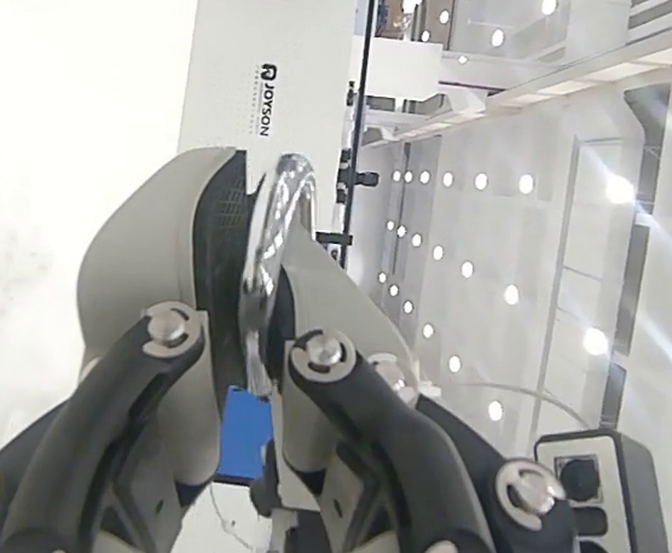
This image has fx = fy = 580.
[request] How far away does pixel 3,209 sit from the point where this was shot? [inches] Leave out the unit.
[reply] 10.5
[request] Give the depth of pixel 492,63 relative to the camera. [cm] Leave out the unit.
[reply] 668.8
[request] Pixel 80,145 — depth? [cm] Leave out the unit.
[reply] 35.6
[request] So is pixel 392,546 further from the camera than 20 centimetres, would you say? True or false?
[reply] False.
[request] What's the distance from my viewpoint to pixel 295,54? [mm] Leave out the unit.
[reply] 3023
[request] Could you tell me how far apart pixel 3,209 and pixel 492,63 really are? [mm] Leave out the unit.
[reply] 7142
